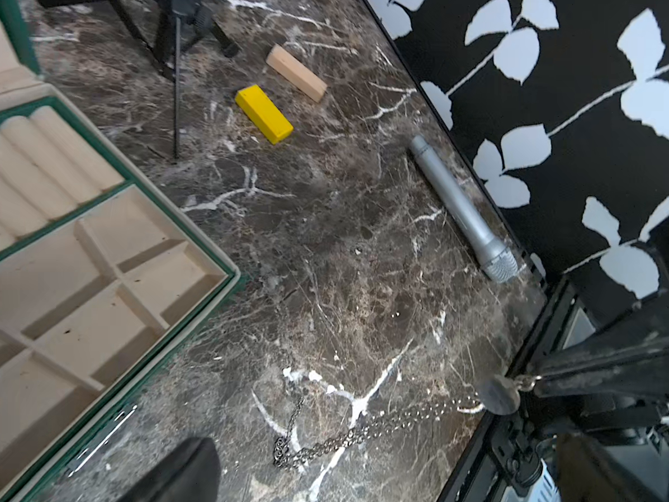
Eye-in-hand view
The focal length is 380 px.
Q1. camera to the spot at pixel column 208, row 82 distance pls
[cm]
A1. The depth of the spot at pixel column 208, row 82 is 40.9cm.

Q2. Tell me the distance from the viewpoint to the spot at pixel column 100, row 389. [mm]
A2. The z-distance from the camera to the spot at pixel column 100, row 389 is 219mm.

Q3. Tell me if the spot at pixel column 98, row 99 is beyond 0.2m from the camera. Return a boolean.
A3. true

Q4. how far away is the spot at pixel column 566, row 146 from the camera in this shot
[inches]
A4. Seen from the camera, the spot at pixel column 566, row 146 lies at a depth of 23.4in.

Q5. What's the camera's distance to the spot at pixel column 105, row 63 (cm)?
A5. Seen from the camera, the spot at pixel column 105, row 63 lies at a depth of 35.7cm.

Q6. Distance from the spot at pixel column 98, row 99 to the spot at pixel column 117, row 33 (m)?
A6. A straight line from the spot at pixel column 117, row 33 to the spot at pixel column 98, row 99 would be 0.079m long.

